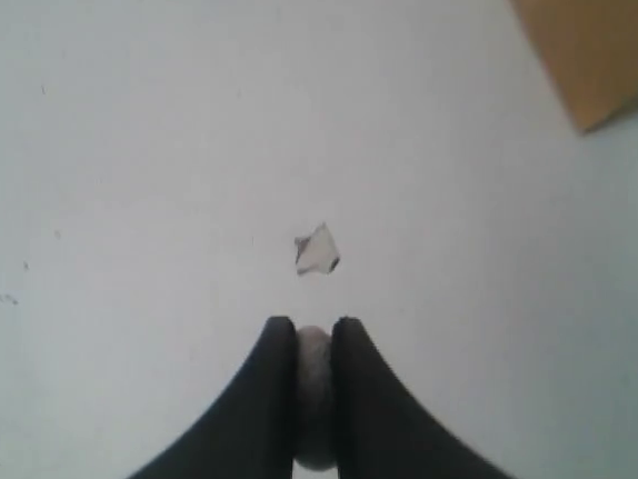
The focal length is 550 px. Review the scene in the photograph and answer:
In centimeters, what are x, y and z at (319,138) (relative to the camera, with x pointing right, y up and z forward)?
(0.0, 4.9, 26.5)

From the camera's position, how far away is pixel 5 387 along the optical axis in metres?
0.249

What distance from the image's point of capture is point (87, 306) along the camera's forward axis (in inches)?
9.98

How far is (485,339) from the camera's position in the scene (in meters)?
0.260

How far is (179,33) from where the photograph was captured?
0.266 metres

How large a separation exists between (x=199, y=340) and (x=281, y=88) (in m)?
0.127

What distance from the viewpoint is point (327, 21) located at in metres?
0.270

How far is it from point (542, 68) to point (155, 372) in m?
0.236

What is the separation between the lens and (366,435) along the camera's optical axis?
0.075m

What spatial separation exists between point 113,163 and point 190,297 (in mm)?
74

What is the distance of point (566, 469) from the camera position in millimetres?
256

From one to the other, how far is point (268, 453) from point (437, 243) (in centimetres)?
20.4

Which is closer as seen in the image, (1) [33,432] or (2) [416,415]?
(2) [416,415]

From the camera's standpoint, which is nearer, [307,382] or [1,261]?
[307,382]

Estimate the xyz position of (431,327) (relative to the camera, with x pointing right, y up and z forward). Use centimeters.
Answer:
(5.3, -4.1, 26.0)

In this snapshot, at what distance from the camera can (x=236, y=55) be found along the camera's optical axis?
0.267 metres

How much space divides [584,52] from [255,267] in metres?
0.170

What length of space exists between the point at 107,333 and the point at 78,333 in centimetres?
1.3

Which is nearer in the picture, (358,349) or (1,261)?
(358,349)

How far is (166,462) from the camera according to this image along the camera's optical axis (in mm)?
69

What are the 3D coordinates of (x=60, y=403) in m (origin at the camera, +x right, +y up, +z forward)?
(-0.116, -0.073, 0.249)
